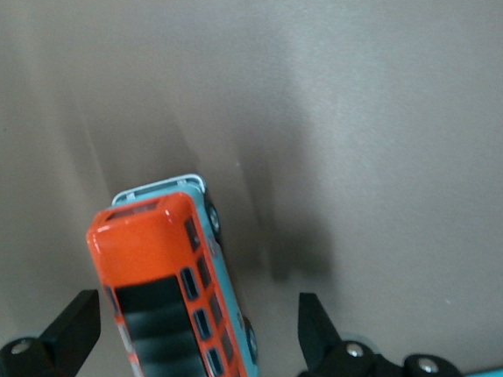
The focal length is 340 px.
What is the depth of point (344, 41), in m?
0.163
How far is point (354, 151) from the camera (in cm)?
17.0
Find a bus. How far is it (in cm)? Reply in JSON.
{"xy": [186, 333], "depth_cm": 13.6}
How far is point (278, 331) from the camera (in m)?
0.191
